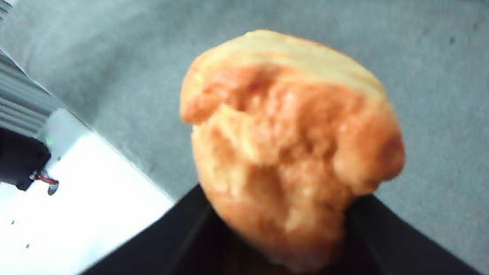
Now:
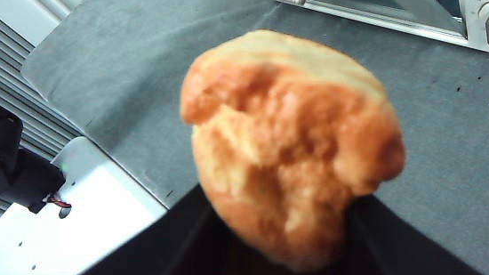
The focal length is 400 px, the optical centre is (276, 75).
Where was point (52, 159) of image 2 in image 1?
[35, 135]
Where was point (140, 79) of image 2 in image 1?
[114, 44]
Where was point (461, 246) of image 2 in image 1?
[454, 216]
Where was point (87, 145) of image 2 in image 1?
[69, 118]
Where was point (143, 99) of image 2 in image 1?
[119, 66]
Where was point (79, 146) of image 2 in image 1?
[61, 119]
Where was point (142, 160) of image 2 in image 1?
[123, 133]
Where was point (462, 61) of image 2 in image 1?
[457, 8]
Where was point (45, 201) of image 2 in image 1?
[32, 178]
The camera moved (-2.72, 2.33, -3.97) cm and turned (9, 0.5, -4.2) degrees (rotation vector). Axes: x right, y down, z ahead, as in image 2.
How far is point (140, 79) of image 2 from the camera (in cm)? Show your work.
Match in image 1: (114, 44)
Lens distortion: small
Without the rotation = (114, 44) rotated by (-9, -0.5, 4.2) degrees = (111, 95)
Parallax in x = 111 - 140 = -29 px
Pixels from centre = 111 - 276 = -165 px
Depth = (focal length * move right - pixels from centre * move ahead) / parallax = (400 * (-2.72) - (-165) * (-3.97)) / (-29) = (-1088 - 655.05) / (-29) = -1743.05 / (-29) = 60.1 cm
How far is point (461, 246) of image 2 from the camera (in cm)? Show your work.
Match in image 1: (454, 216)
Lens distortion: small
Without the rotation = (454, 216) rotated by (-9, -0.5, 4.2) degrees = (449, 305)
Parallax in y = 305 - 246 = 59 px
Pixels from centre = 305 - 75 = 230 px
Depth = (focal length * move down - pixels from centre * move ahead) / parallax = (400 * 2.33 - 230 * (-3.97)) / 59 = (932 - (-913.1)) / 59 = 1845.1 / 59 = 31.3 cm
